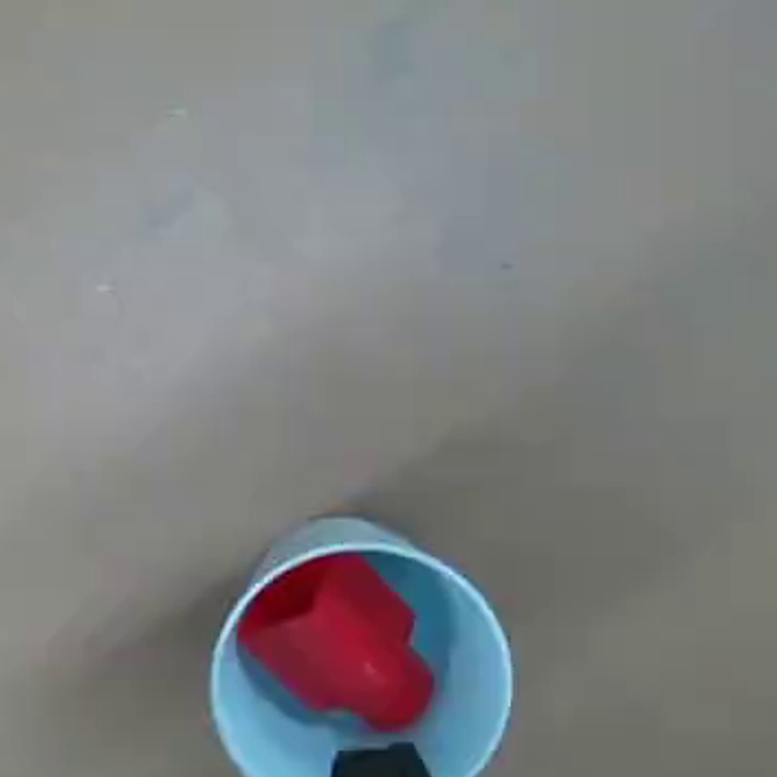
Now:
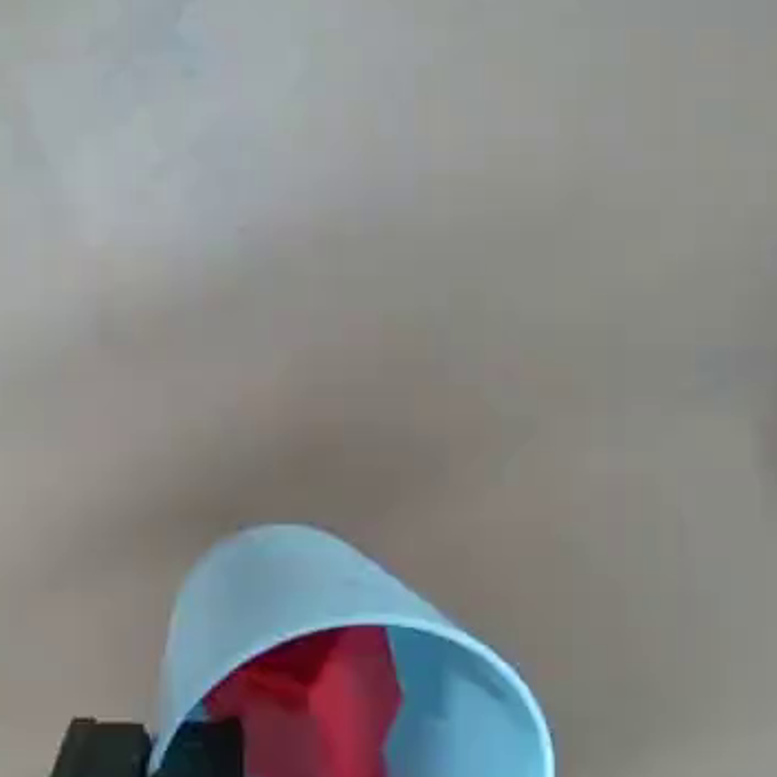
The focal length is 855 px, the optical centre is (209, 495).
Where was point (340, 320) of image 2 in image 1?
[639, 361]
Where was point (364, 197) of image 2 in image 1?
[653, 212]
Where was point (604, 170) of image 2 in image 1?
out of view
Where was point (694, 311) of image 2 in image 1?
out of view
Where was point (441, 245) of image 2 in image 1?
[756, 254]
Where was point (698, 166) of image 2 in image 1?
out of view
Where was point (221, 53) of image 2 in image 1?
[464, 78]
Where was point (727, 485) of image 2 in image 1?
out of view
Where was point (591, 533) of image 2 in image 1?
out of view
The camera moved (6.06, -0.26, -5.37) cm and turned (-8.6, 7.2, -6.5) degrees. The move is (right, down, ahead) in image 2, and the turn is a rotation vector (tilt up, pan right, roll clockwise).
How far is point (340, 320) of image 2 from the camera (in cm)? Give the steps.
Same point in image 1: (639, 361)
Lens distortion: small
Corrected for the turn = (639, 361) rotated by (8.6, -7.2, 6.5) degrees = (541, 280)
Disparity in x = 541 - 340 = 201 px
Pixels from centre = 541 - 209 = 332 px
Depth = (focal length · move right - pixels from centre · move ahead) / disparity = (855 · 6.06 - 332 · (-5.37)) / 201 = (5181.3 - (-1782.84)) / 201 = 6964.14 / 201 = 34.6 cm
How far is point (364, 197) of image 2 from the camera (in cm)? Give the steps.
Same point in image 1: (653, 212)
Lens distortion: small
Corrected for the turn = (653, 212) rotated by (8.6, -7.2, 6.5) degrees = (581, 131)
Disparity in x = 581 - 364 = 217 px
Pixels from centre = 581 - 209 = 372 px
Depth = (focal length · move right - pixels from centre · move ahead) / disparity = (855 · 6.06 - 372 · (-5.37)) / 217 = (5181.3 - (-1997.64)) / 217 = 7178.94 / 217 = 33.1 cm
